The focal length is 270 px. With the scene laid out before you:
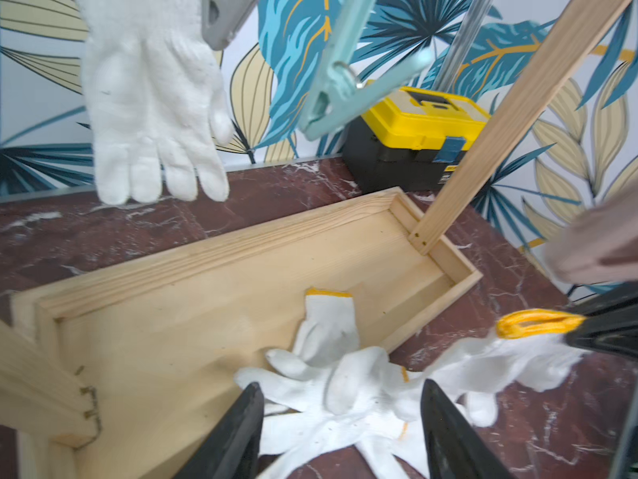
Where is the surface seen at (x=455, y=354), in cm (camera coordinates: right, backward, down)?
(10.3, -19.3, 8.0)

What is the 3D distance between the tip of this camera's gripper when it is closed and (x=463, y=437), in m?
0.041

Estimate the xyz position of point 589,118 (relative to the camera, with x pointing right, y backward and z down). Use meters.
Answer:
(0.554, -0.501, -0.232)

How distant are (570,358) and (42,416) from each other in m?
0.363

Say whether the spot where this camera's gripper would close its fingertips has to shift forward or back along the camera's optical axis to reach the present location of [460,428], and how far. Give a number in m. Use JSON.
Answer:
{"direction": "back", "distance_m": 0.027}

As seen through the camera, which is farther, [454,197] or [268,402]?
[454,197]

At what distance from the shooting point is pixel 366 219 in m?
0.547

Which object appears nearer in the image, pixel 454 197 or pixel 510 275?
pixel 454 197

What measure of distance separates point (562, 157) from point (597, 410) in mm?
467

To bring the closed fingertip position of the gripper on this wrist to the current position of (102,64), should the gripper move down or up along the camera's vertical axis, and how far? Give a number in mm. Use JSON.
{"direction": "up", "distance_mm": 171}

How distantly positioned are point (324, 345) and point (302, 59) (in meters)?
0.481

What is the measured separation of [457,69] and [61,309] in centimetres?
90.6

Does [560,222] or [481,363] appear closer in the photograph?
[481,363]

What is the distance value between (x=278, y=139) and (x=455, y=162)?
1.374 feet

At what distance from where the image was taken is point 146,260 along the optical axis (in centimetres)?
33.6

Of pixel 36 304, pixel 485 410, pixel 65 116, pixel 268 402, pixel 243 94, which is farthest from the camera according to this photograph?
pixel 243 94

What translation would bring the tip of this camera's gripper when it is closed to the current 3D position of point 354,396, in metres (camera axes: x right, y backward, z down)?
(0.029, -0.178, 0.100)

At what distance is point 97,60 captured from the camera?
209mm

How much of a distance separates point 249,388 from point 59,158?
0.521 metres

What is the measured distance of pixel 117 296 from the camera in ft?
1.108

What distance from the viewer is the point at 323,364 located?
33.0cm

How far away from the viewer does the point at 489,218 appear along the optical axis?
0.719 meters

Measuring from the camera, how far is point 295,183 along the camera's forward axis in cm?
57.5

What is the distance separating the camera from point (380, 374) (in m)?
0.304

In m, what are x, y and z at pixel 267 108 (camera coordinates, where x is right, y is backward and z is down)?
(-0.101, -0.545, -0.245)

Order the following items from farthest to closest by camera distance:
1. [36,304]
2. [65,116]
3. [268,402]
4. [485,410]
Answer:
[65,116] > [485,410] > [36,304] > [268,402]

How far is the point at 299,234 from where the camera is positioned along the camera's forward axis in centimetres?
45.8
